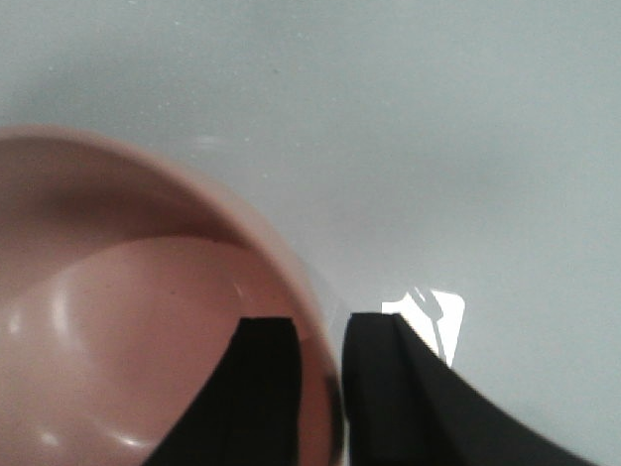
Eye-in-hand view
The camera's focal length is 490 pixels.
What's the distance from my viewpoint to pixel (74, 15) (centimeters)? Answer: about 17 centimeters
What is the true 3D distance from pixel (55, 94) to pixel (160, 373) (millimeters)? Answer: about 105 millimeters
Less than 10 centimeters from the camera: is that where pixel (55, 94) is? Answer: no
